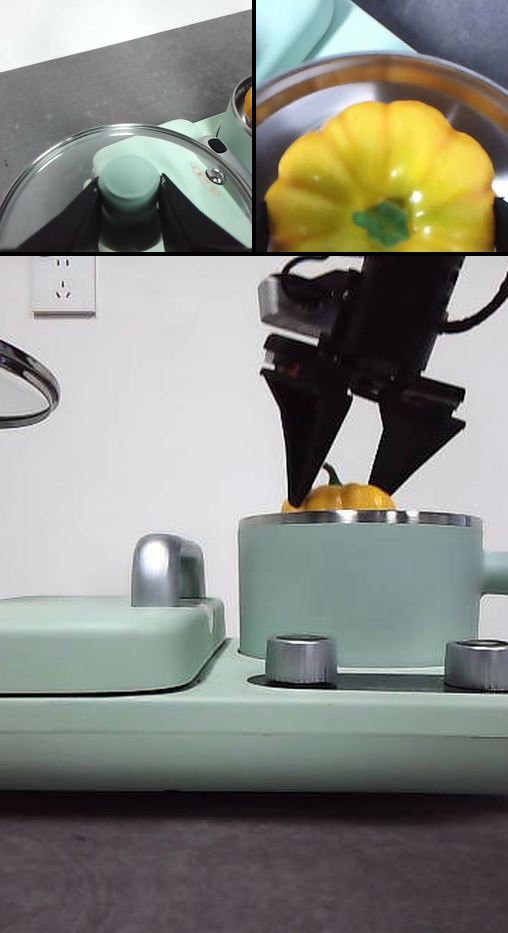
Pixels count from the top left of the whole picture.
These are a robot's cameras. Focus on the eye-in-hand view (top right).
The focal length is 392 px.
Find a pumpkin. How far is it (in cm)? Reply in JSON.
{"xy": [386, 212], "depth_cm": 10.3}
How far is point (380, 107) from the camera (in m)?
0.12
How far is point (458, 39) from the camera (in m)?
0.29
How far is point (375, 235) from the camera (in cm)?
10.1
